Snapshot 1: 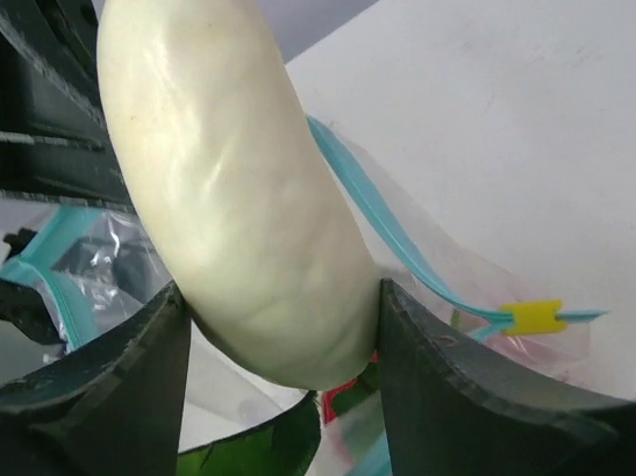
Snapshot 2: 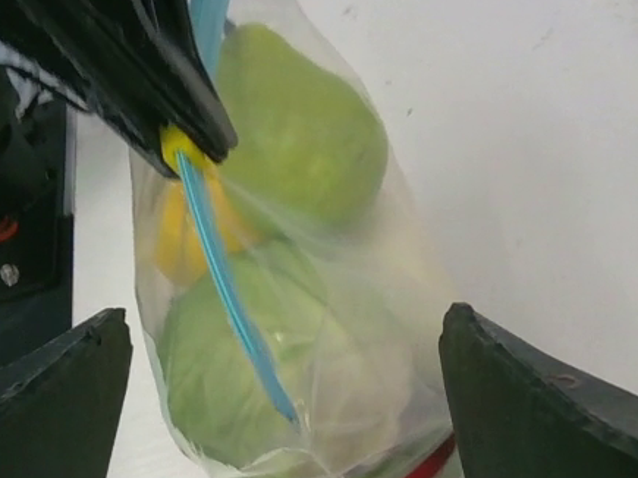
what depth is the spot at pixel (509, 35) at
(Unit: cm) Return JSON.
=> {"estimate_cm": 49.9}
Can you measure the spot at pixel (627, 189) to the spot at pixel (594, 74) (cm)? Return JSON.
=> {"estimate_cm": 10.3}
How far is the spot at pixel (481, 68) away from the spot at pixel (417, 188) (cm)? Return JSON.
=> {"estimate_cm": 11.9}
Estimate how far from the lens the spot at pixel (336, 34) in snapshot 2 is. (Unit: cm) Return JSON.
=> {"estimate_cm": 54.0}
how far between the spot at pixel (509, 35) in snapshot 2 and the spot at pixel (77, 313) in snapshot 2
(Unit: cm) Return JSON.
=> {"estimate_cm": 38.7}
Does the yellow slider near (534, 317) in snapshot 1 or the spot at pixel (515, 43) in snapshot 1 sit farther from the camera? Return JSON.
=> {"estimate": "spot at pixel (515, 43) in snapshot 1"}
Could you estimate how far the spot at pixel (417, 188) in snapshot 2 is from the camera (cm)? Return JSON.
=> {"estimate_cm": 44.1}
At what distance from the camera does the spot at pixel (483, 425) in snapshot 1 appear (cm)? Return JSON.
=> {"estimate_cm": 6.6}
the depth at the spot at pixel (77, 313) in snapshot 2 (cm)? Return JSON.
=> {"estimate_cm": 44.1}
